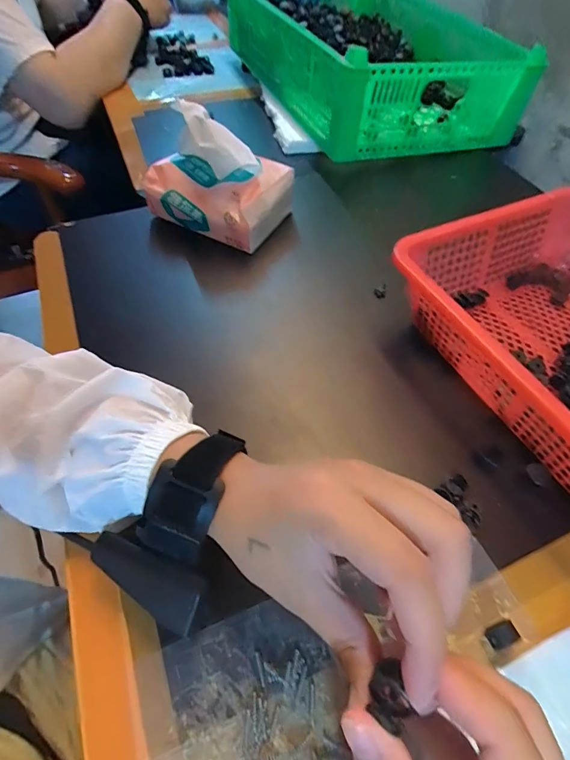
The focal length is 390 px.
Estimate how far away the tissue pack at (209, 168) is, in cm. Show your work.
Edge pixels: (151, 163), (286, 218)
Physical size ≈ 15.3 cm
Size in the image = √((286 - 151)² + (218 - 163)²) = 146 px
Depth = focal length · physical size / size in the image = 390 · 15.3 / 146 = 40.9 cm
